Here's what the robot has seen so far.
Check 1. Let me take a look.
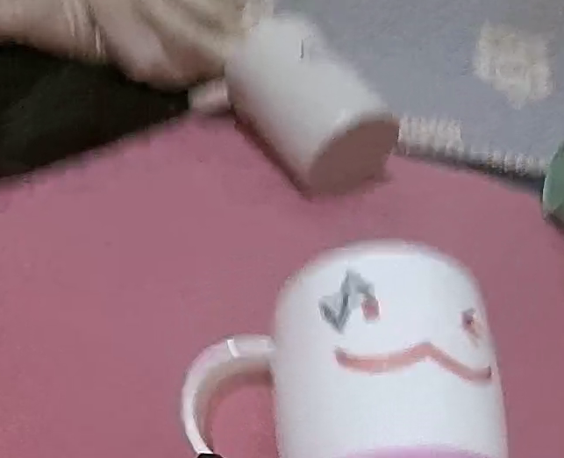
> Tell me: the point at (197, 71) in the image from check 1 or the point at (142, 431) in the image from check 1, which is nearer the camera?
The point at (142, 431) in the image from check 1
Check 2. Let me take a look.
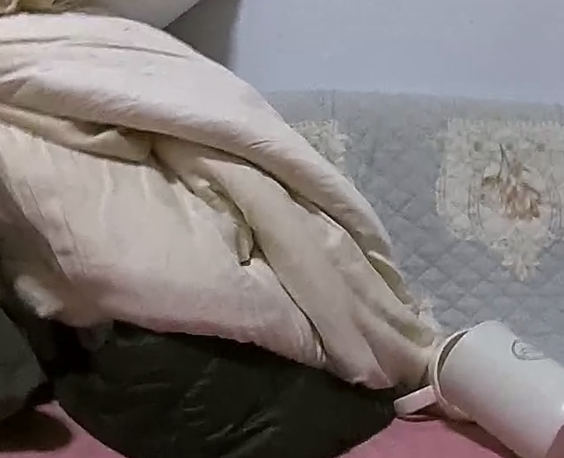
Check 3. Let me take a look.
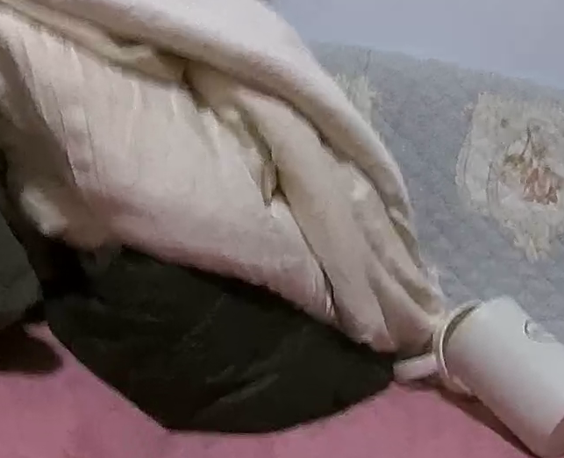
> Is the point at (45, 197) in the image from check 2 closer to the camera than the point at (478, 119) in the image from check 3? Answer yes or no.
Yes
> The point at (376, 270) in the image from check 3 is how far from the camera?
402 mm
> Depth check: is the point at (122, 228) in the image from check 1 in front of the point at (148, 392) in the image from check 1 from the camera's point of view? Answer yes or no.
No
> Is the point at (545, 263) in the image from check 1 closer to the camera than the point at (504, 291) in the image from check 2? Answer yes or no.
Yes
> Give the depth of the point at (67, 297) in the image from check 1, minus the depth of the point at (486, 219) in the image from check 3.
-359 mm
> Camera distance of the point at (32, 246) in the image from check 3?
366 mm
